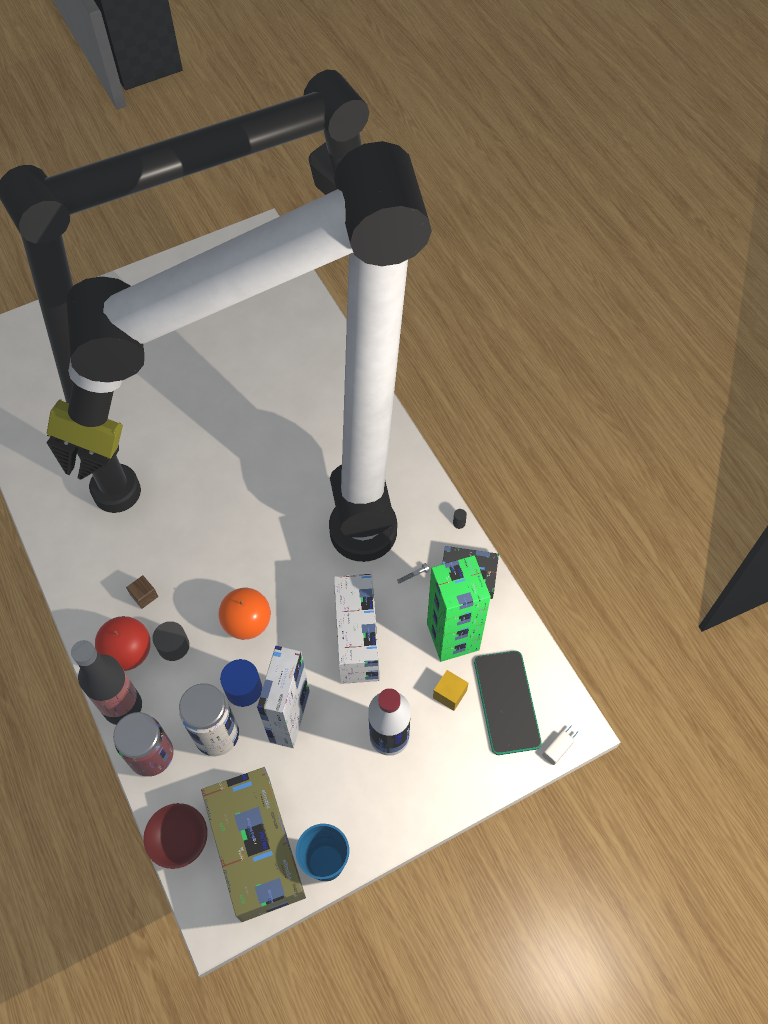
depth of the charger at pixel column 558, row 747: 151 centimetres
spatial distance the surface at column 0, row 160 to the charger at pixel column 558, row 747: 239 centimetres
the box at pixel column 252, row 845 depth from viewpoint: 141 centimetres
depth to the cylinder at pixel column 171, row 641: 158 centimetres
closer to camera (the surface at column 753, row 858 vs the surface at column 139, row 741): the surface at column 139, row 741
more distant: the surface at column 604, row 1018 or the surface at column 0, row 160: the surface at column 0, row 160
